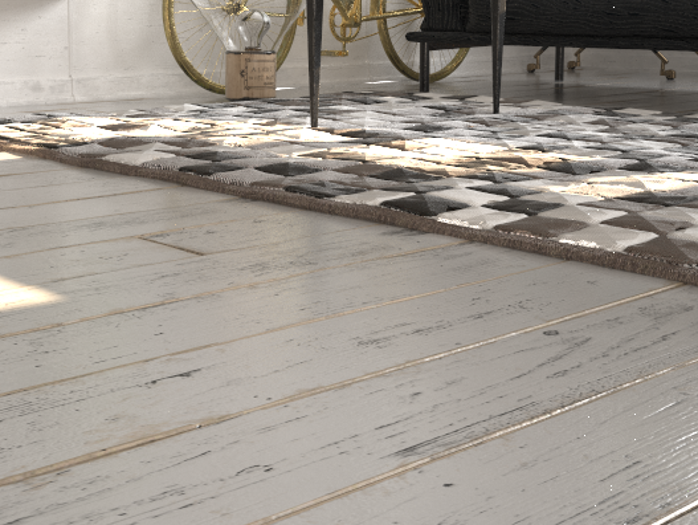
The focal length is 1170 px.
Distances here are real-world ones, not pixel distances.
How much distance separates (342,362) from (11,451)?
1.09ft

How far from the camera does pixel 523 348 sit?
1.14 m

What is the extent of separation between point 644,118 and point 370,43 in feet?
5.87

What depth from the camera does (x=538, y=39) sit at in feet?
12.5

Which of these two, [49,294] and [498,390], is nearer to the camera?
[498,390]

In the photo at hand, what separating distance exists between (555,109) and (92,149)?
1.44 metres

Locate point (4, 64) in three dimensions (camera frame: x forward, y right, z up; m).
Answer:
(3.55, -1.08, 0.61)

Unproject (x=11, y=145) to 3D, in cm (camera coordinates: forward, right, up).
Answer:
(251, -74, 25)

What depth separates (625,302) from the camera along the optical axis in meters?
1.32

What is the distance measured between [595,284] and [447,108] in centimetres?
200

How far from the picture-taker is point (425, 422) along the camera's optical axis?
0.94 metres

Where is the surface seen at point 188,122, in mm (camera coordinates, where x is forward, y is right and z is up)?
(2891, -399, 347)

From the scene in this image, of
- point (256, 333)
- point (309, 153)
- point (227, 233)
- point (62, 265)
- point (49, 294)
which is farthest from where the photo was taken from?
point (309, 153)

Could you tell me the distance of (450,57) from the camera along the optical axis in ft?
15.7

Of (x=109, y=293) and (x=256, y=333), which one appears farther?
(x=109, y=293)

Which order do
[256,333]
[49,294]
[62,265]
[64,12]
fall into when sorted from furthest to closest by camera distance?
[64,12] → [62,265] → [49,294] → [256,333]

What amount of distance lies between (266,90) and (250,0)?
318 millimetres

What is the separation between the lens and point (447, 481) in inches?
32.5

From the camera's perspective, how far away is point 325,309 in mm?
1254

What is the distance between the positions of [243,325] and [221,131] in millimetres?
1549

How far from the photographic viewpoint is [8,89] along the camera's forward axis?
356cm

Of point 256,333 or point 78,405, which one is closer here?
point 78,405

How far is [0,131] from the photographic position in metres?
2.66
